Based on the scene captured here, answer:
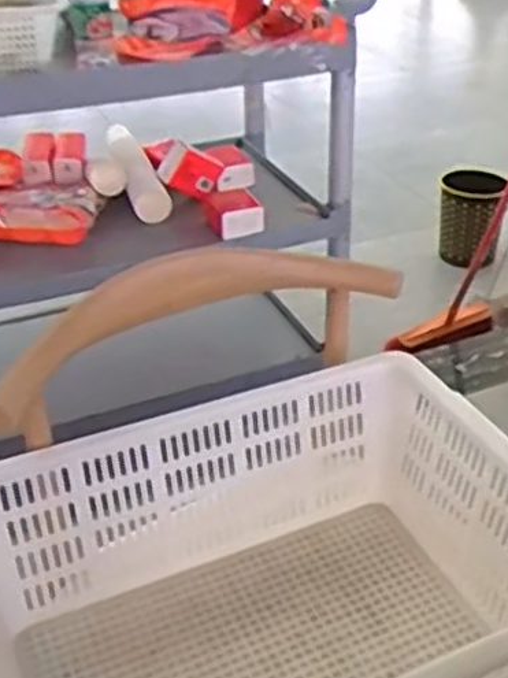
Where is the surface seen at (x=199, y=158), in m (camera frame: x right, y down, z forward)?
(-0.121, -0.407, 2.030)

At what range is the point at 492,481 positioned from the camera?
887mm

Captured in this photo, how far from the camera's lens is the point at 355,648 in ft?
3.022

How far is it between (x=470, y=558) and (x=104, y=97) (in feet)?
3.655

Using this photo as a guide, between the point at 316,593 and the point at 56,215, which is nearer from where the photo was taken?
the point at 316,593

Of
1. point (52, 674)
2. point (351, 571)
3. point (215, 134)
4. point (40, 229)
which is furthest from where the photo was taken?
point (215, 134)

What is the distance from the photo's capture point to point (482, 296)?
100.48 inches

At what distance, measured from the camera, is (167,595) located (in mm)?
978

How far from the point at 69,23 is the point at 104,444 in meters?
0.970

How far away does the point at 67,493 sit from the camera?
0.936m

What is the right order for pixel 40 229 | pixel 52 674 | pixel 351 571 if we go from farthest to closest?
pixel 40 229
pixel 351 571
pixel 52 674

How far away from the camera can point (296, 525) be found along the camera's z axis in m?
1.051

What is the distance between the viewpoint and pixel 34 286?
1824 millimetres

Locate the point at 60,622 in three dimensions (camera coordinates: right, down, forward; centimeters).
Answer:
(-20.0, 29.6, 96.0)

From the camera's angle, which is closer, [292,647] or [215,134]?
[292,647]

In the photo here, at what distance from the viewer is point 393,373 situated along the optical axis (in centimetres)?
100.7

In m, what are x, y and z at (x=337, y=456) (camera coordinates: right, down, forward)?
(0.099, 0.139, 1.050)

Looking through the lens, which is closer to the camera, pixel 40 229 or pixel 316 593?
pixel 316 593

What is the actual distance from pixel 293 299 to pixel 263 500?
5.830 feet

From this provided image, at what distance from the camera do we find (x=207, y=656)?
921mm

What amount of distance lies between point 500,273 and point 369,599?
1803 millimetres

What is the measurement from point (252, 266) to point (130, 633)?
424 millimetres

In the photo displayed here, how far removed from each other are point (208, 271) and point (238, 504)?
272mm
